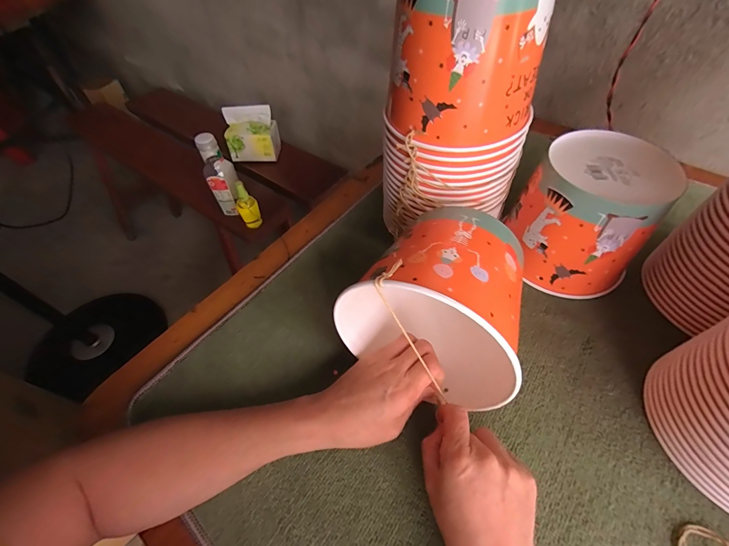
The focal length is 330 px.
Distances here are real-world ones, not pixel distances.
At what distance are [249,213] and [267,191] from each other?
0.131m

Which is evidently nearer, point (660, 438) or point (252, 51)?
point (660, 438)

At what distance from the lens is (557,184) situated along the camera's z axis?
352 mm

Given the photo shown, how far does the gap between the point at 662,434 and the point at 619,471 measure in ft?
0.192

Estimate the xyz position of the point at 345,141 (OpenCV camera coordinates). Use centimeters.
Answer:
(-6.7, -45.8, 113.6)

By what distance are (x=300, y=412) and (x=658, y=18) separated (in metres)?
0.730

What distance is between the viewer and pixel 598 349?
365mm

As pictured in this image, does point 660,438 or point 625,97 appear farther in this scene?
point 625,97

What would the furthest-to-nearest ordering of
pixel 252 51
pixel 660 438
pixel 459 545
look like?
pixel 252 51 → pixel 660 438 → pixel 459 545

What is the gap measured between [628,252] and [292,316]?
15.12 inches

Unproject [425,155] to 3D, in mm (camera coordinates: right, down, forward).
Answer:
(65, -124, 346)

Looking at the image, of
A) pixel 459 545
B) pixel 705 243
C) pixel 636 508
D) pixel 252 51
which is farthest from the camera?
pixel 252 51

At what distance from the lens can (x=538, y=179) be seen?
37.5 centimetres

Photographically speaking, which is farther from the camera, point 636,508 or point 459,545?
point 636,508

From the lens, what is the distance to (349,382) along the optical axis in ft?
1.015

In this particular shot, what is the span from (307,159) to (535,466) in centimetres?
89.0

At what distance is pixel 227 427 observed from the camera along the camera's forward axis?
0.289m

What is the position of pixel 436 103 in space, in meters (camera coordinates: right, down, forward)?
(0.067, -0.158, 0.305)

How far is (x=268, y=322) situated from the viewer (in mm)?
402

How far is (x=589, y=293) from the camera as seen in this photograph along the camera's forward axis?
0.399 meters

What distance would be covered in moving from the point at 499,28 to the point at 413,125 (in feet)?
0.335

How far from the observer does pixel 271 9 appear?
907mm

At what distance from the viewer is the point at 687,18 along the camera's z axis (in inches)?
18.49
